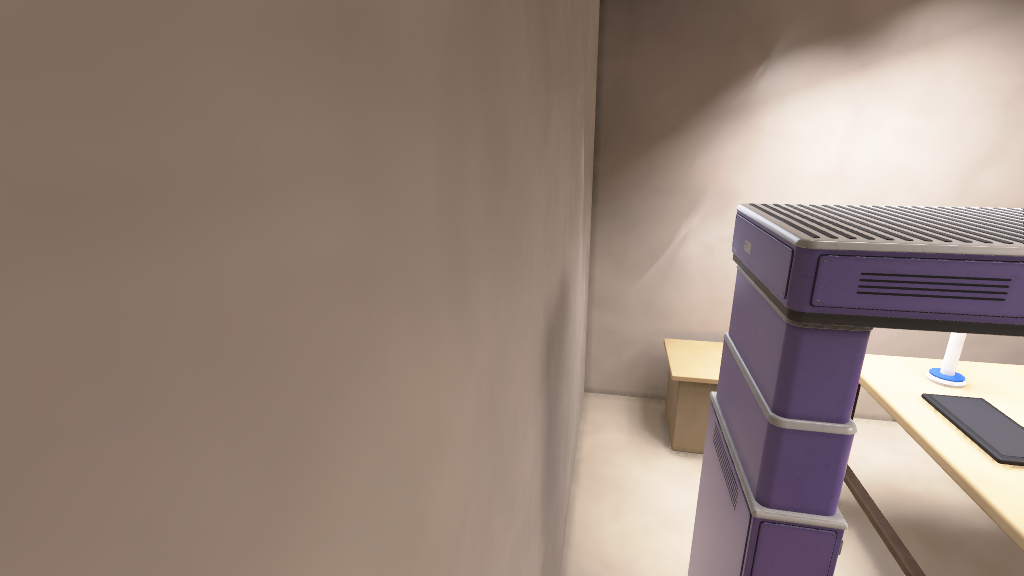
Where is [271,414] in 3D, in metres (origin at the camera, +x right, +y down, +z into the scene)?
(-0.102, 0.053, 0.203)

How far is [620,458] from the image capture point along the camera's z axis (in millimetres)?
2638

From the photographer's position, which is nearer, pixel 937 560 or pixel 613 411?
pixel 937 560

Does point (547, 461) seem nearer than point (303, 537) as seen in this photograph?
No

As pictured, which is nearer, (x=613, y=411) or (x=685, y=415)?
(x=685, y=415)

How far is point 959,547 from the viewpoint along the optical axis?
205.2 cm

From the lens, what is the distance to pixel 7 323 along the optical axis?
4.42 inches

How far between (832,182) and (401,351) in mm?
3014

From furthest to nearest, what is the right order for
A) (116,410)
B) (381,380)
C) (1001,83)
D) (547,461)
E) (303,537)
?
(1001,83)
(547,461)
(381,380)
(303,537)
(116,410)

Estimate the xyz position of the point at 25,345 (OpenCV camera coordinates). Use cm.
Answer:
(-11.7, 1.4, 11.6)

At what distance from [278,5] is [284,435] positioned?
0.18 meters

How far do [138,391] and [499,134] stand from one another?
0.48 meters

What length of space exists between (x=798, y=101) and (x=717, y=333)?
1377 millimetres

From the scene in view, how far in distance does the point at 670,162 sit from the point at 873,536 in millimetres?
2048

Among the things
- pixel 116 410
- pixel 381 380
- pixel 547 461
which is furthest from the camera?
pixel 547 461

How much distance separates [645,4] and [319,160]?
2877 mm

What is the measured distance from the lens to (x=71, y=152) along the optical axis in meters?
0.12

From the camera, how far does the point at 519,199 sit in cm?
70.8

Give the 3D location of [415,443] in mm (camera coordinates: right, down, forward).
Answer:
(-73, 117, 363)

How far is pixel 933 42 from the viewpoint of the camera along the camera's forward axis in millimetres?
2369

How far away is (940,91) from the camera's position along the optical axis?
2421 millimetres

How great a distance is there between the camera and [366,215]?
0.894ft

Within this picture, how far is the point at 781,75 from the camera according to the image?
100.04 inches
